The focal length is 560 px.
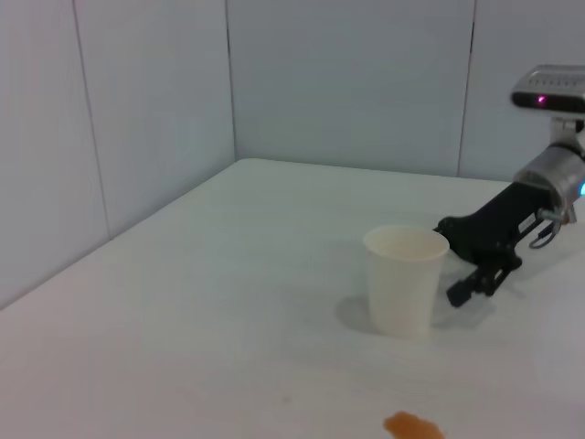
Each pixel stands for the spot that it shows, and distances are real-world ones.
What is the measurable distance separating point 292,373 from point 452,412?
0.391ft

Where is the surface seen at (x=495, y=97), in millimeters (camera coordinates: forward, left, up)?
(808, -301, 179)

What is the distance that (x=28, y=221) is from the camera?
0.540 m

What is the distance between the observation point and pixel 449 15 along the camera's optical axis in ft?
2.576

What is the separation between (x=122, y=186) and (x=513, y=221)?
0.438 metres

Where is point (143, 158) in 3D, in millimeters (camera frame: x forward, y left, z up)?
(710, 181, 80)

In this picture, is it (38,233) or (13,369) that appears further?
(38,233)

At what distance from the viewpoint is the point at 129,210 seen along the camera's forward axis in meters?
0.693

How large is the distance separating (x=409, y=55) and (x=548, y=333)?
478mm

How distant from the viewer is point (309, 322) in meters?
0.501

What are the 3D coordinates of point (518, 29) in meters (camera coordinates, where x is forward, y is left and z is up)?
(0.765, -0.316, 0.262)

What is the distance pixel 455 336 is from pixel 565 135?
0.210m

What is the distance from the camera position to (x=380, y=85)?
0.850 metres

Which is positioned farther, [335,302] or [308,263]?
[308,263]

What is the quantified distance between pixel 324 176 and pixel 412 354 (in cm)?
46.3

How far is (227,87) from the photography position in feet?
2.974

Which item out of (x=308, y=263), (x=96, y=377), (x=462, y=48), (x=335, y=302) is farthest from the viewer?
(x=462, y=48)

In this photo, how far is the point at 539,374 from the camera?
0.437 metres

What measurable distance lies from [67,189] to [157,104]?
7.60 inches

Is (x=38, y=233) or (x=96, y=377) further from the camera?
(x=38, y=233)

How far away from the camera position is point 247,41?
0.886m

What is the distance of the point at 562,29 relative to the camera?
750 millimetres

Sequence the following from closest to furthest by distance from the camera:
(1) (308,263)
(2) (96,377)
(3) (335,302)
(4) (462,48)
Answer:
(2) (96,377) → (3) (335,302) → (1) (308,263) → (4) (462,48)
